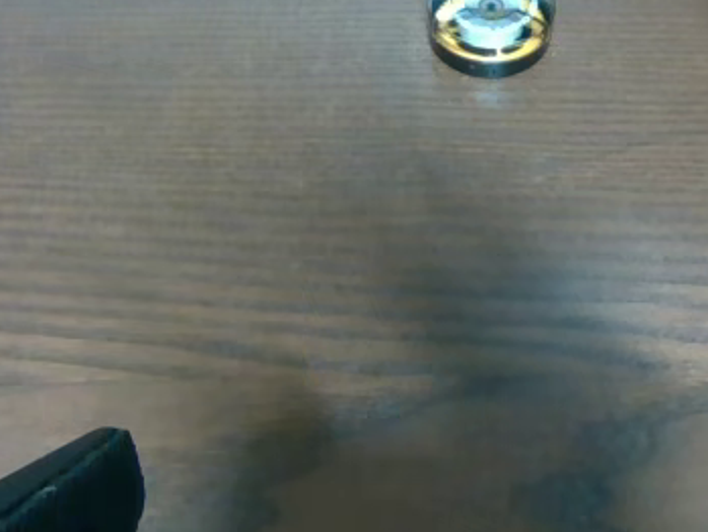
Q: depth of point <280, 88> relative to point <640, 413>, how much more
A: roughly 6.9 cm
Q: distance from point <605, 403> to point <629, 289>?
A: roughly 3.6 cm
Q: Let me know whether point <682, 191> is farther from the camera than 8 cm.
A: yes
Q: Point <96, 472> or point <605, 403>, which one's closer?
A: point <96, 472>
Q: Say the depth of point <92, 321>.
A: roughly 21.0 cm
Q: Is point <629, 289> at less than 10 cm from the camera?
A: no
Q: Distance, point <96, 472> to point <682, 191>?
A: roughly 18.7 cm
